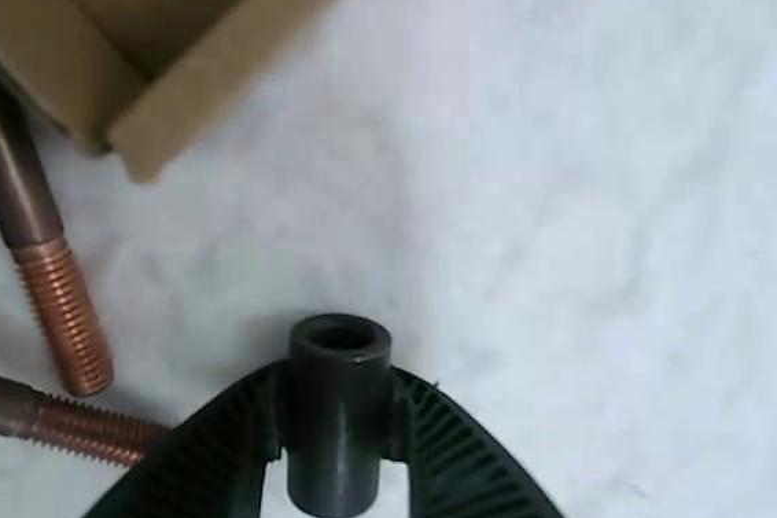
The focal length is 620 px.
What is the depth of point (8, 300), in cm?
11.3
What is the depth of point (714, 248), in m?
0.118
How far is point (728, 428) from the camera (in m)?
0.132
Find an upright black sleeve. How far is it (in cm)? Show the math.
Pixel: (338, 417)
Endpoints: (287, 412), (390, 421)
Apparent size = √((390 − 287)² + (421 − 412)²) = 103 px
Real size ≈ 1.9 cm
Distance from the camera = focal length × real size / apparent size = 620 × 1.9 / 103 = 11.4 cm
